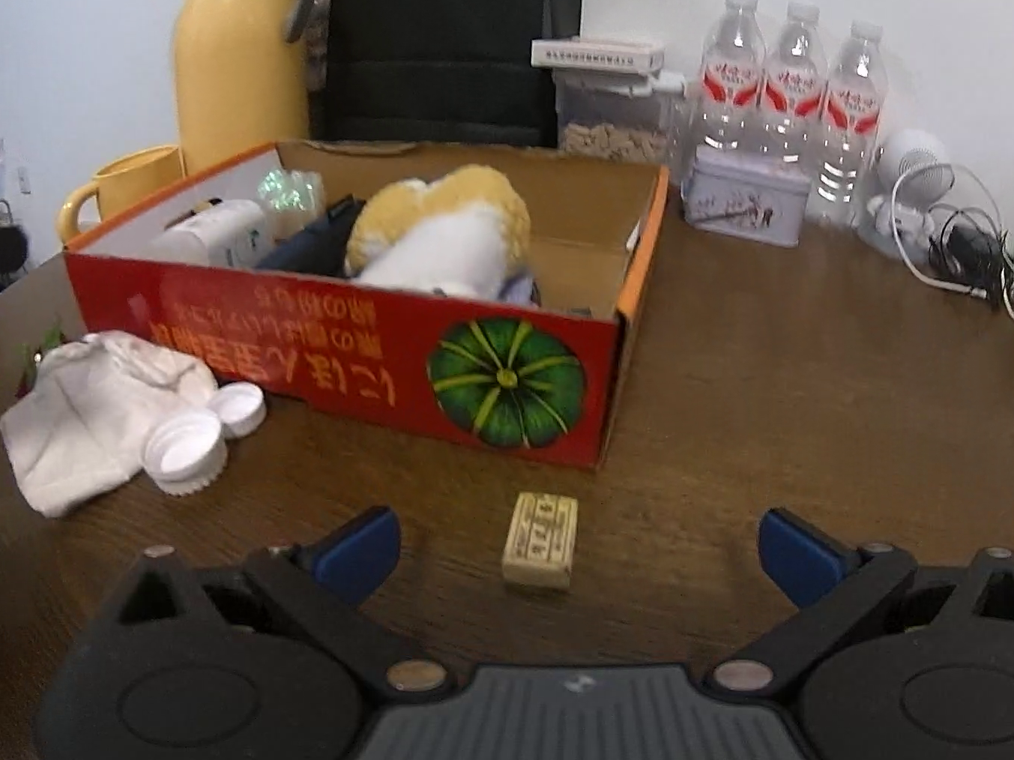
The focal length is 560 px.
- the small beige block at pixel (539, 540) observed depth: 17.8 cm
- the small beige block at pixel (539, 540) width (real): 2.3 cm
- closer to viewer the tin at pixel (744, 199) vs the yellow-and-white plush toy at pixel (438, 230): The yellow-and-white plush toy
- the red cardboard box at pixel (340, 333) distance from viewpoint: 20.3 cm
